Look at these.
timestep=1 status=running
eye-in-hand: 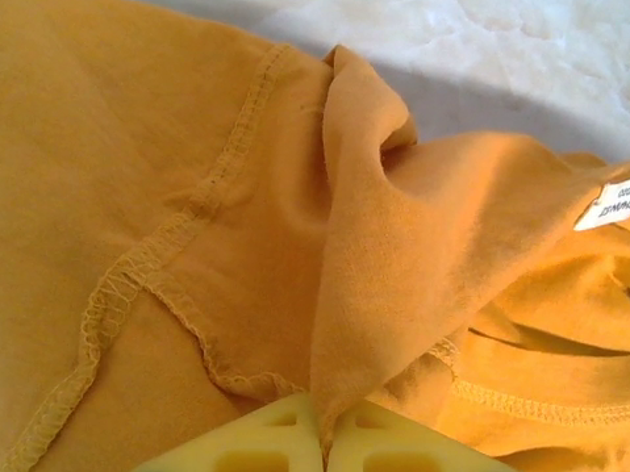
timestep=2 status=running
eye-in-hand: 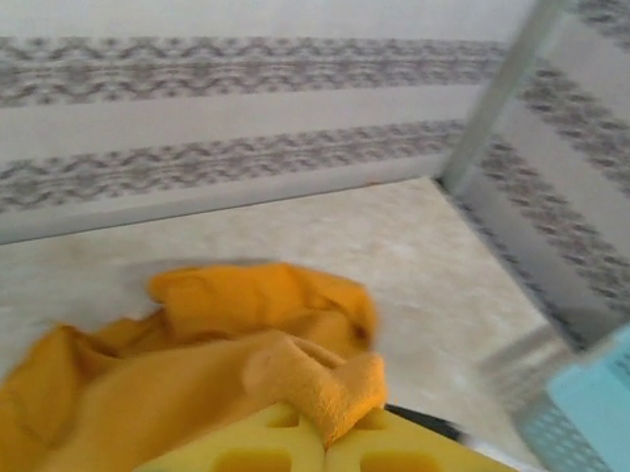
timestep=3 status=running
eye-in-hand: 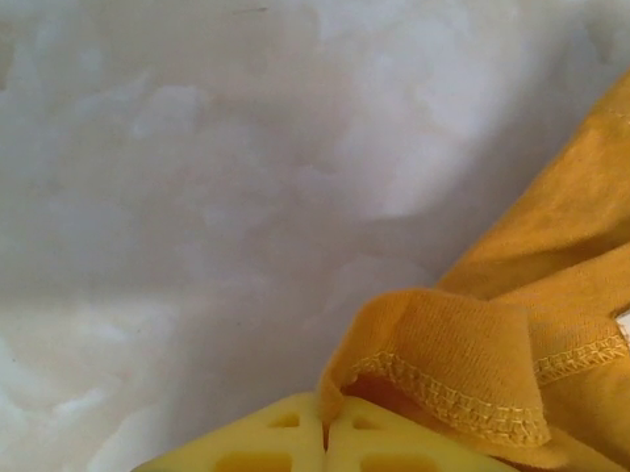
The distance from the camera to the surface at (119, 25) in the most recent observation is 148 millimeters.
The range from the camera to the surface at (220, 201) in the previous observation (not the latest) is 698 millimeters.
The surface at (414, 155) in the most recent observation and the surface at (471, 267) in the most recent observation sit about 38 millimeters from each other.
